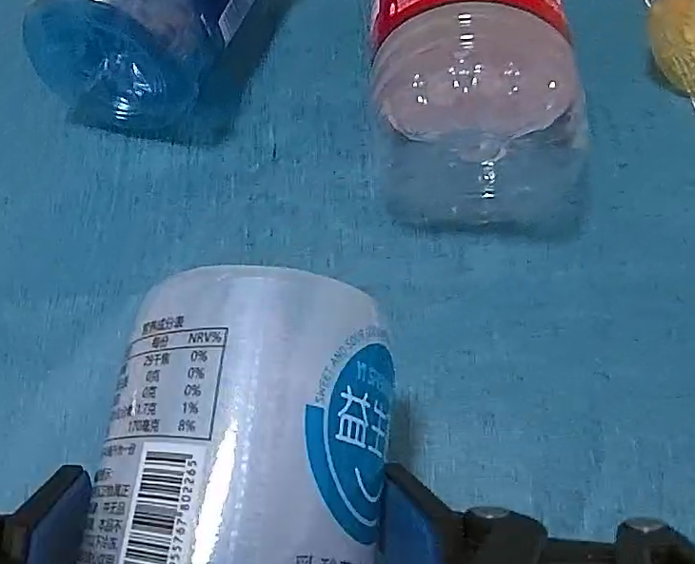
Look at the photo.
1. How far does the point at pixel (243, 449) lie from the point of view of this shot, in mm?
114 millimeters
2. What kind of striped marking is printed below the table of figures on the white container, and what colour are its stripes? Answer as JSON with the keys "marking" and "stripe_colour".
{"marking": "barcode", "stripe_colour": "black"}
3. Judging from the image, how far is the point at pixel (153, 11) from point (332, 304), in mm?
120 millimeters
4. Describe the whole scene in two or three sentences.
A white container with a blue logo and printed Chinese text sits between the dark jaws of a gripper, above a blue surface. Farther back are a blue see-through container and a clear plastic one with a red band, both partly cut off by the top of the photo. Part of a yellowish object shows at the upper right edge.
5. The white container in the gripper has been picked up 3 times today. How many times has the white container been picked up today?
3 times
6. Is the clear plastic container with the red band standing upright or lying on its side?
Lying on its side
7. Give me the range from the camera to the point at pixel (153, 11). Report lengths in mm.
196 millimeters
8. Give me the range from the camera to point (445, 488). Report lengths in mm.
179 millimeters
